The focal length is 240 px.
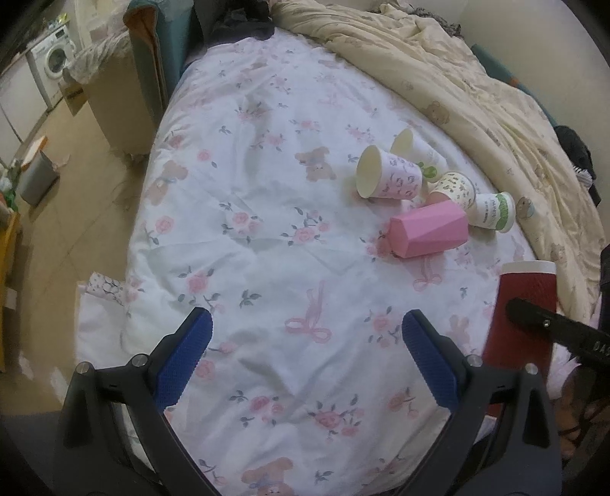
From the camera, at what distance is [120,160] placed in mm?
741

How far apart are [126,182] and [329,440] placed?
3.425 feet

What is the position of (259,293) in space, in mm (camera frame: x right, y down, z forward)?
(-46, 48, 225)

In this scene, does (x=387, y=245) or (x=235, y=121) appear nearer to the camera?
(x=387, y=245)

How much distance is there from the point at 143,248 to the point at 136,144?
744 mm

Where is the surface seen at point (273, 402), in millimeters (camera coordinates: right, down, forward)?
(-31, 149, 185)

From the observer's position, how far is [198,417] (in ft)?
0.49

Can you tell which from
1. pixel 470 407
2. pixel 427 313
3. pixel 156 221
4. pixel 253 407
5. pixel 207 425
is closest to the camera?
pixel 470 407

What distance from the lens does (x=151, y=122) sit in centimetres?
38.9

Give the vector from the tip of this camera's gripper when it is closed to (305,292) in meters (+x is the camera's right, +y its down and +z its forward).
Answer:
(0.000, 0.014, 0.104)

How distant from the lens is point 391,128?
1.296 feet

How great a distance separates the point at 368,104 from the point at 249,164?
0.30 meters

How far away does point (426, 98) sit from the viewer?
0.40 meters

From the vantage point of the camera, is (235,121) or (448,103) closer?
(235,121)

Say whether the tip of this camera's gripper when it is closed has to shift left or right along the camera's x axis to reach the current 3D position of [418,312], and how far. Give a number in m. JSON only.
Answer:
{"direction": "right", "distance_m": 0.055}

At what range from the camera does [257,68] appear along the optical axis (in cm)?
37.5

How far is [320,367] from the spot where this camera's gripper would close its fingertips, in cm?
11.3

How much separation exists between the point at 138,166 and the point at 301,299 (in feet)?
3.17

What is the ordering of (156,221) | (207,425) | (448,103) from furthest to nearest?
(448,103), (156,221), (207,425)

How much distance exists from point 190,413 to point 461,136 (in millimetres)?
631

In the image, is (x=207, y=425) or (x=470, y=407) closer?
(x=470, y=407)

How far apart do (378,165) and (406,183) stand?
0.147 feet

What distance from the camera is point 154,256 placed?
201 millimetres

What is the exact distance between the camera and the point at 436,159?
309 mm

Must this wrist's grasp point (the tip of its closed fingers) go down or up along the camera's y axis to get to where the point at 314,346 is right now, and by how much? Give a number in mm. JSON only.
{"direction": "down", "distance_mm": 64}

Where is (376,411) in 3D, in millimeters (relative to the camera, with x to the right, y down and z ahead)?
(72, 174, 191)

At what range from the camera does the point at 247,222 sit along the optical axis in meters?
0.26
